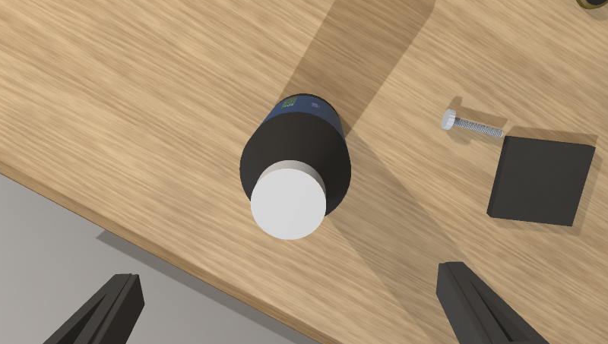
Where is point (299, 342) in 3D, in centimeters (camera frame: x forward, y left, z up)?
(58.2, 0.7, -22.8)

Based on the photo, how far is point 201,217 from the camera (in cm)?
34.1

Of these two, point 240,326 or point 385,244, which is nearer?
point 385,244

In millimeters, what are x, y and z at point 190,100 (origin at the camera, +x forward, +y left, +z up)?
(316, 82, 52)

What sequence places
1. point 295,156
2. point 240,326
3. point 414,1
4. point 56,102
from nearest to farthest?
point 295,156, point 414,1, point 56,102, point 240,326

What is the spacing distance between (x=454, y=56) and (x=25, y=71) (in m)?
0.305

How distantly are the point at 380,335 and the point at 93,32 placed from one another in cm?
32.2

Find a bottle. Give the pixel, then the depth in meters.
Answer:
[293, 179], 0.169 meters

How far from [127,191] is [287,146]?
0.197m

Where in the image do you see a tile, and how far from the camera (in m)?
(539,181), 0.314 m

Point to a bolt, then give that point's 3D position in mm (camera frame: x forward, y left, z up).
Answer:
(476, 127), at (303, -121, 31)

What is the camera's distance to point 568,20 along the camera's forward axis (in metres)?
0.291

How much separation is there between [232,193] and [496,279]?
22.0 cm

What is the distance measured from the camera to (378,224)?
33.7 centimetres

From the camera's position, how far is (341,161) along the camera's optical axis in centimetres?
20.6

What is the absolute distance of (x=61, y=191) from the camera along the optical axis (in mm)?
340

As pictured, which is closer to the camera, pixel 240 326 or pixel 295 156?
pixel 295 156

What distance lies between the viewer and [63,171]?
1.100ft

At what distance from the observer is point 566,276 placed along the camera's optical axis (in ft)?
1.125

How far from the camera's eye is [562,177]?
0.312 metres
